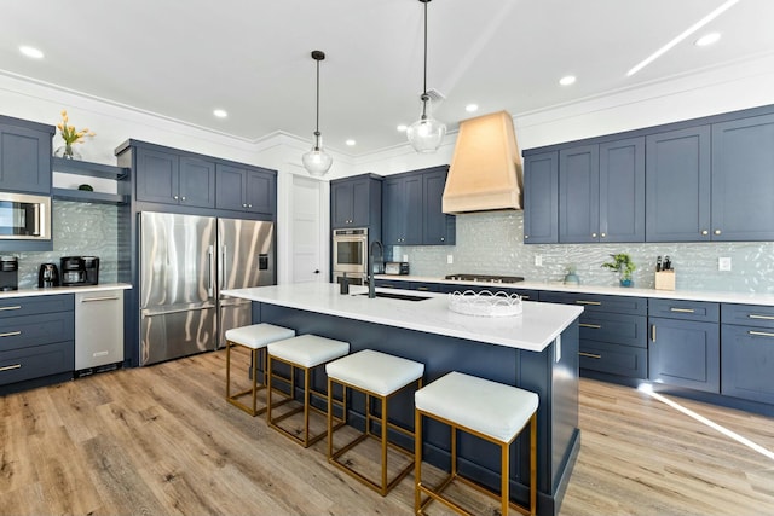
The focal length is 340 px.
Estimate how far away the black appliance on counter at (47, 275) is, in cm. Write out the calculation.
Endpoints: (48, 262), (48, 287)
Actual size ≈ 25.3 cm
Size in pixels = 287 − 262 = 25 px
Depth = focal length × actual size / size in pixels = 340 × 25.3 / 25 = 344.1 cm
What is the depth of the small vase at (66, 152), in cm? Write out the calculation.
Endpoints: (53, 153), (81, 156)
Actual size ≈ 29.0 cm
Size in pixels = √((81 − 53)² + (156 − 153)²) = 28 px
Depth = focal length × actual size / size in pixels = 340 × 29.0 / 28 = 352.1 cm
